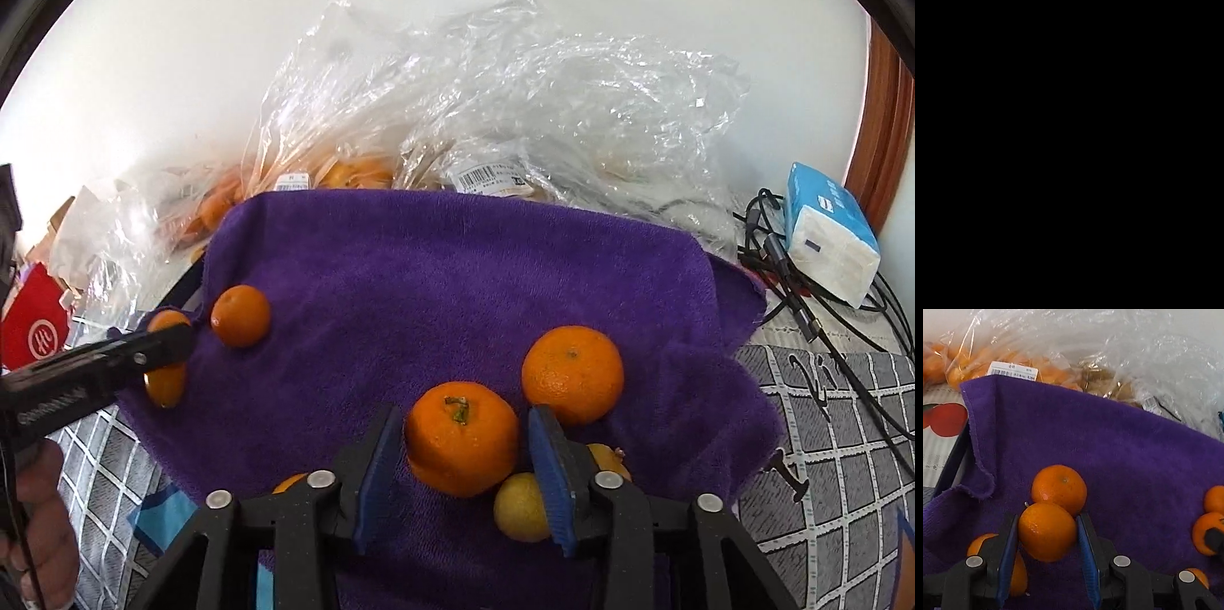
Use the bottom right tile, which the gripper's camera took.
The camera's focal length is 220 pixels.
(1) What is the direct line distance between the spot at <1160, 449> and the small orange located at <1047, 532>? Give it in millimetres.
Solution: About 196 mm
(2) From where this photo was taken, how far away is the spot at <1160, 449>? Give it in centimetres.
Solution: About 25.1 cm
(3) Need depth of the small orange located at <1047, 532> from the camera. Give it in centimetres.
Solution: About 10.1 cm
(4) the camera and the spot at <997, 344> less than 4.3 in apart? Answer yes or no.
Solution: No
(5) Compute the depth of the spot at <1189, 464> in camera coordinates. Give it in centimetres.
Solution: About 25.5 cm
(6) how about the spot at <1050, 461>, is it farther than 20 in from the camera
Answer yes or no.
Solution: No
